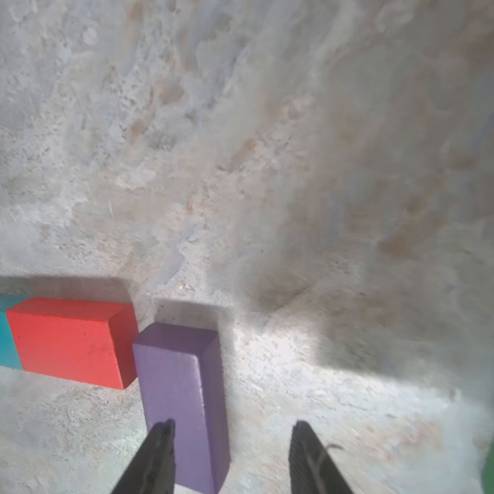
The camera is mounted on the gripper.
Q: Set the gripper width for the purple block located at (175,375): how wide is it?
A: 1.2 in
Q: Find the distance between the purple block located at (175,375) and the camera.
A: 4.7 in
